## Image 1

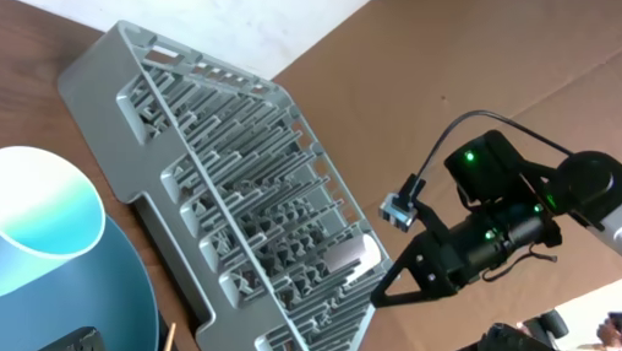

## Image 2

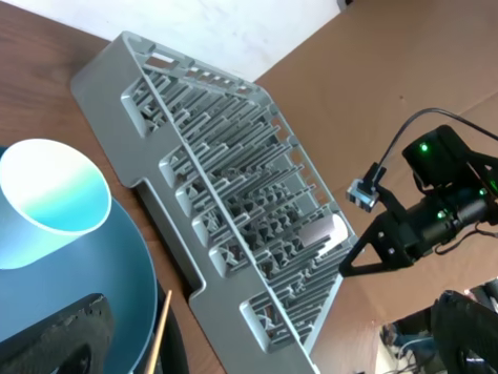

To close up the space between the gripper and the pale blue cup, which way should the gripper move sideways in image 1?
left
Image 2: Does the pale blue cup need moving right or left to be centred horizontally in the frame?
right
